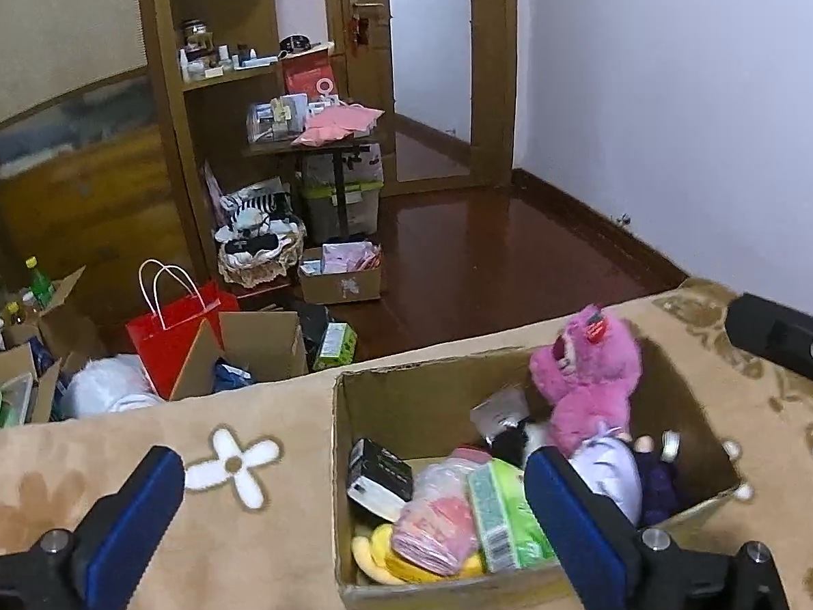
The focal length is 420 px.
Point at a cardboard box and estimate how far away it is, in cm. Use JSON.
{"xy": [264, 343], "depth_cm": 82.5}
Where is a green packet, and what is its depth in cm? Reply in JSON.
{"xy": [510, 534], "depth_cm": 19.7}
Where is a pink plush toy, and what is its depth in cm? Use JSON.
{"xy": [590, 370], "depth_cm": 23.1}
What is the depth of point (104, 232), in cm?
115.3
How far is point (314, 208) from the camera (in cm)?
146.4
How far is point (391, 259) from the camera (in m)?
1.52
